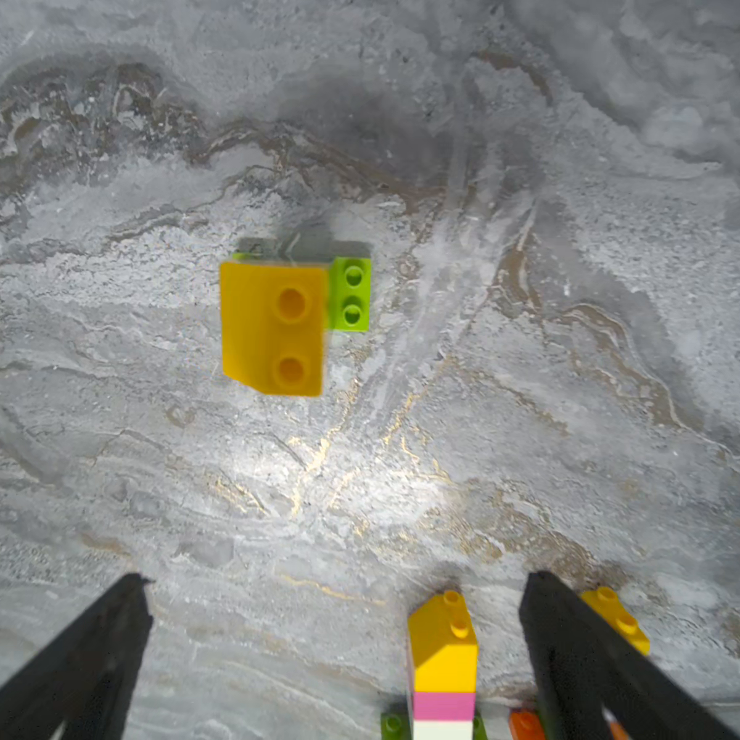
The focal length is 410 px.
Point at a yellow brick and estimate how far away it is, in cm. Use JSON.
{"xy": [443, 643], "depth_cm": 21.2}
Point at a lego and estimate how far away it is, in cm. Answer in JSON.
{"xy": [270, 296], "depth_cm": 10.3}
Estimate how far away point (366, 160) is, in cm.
18.5
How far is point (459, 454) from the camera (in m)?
0.218
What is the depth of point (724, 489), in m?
0.218
